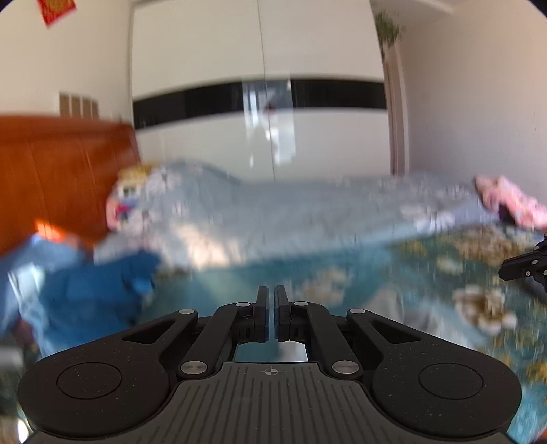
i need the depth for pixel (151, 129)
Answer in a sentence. Its depth is about 171.9 centimeters.
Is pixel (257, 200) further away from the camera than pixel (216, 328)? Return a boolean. True
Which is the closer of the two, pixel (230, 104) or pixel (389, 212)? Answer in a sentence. Pixel (389, 212) is nearer the lens.
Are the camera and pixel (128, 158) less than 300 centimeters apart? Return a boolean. True
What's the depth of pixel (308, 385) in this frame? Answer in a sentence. It's roughly 5.4 centimeters from the lens.
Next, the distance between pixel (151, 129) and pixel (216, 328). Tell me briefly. ~205.2 centimeters
